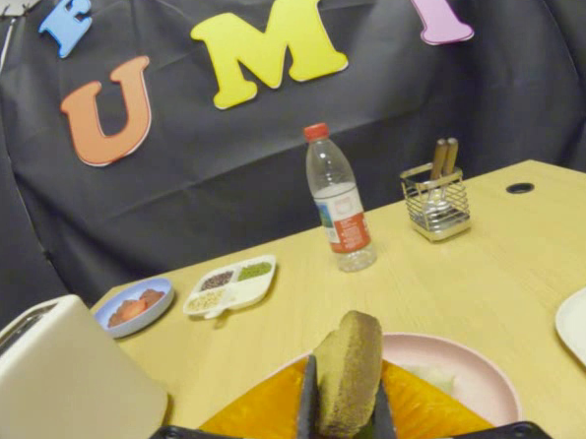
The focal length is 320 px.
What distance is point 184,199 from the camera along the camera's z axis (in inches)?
32.69

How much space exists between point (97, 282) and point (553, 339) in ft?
3.671

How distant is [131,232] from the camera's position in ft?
2.778

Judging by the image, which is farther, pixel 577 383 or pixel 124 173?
pixel 124 173

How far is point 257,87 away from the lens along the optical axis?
75.4 centimetres

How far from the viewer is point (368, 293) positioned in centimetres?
38.4

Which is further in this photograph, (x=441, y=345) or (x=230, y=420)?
(x=441, y=345)

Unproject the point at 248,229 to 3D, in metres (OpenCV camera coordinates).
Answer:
(-0.121, 0.032, 0.855)

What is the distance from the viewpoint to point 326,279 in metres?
0.458

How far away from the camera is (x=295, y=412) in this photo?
0.090 meters

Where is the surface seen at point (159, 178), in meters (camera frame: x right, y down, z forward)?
(-0.374, -0.126, 0.814)

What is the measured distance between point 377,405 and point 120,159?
0.920 meters

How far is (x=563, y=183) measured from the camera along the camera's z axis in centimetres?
44.1

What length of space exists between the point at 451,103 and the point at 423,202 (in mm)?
500

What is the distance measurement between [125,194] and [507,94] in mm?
1142

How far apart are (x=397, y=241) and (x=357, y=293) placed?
0.487ft

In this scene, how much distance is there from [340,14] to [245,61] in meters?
0.296

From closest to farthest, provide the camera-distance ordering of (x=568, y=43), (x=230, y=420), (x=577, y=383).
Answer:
(x=230, y=420)
(x=577, y=383)
(x=568, y=43)

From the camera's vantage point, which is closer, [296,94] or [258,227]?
[296,94]

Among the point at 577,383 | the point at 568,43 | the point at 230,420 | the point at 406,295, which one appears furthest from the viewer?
the point at 568,43

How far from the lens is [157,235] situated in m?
0.854

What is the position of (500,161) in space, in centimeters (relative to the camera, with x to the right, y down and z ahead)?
(59.6, -19.7, 76.6)

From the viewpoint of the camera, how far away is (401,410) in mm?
84
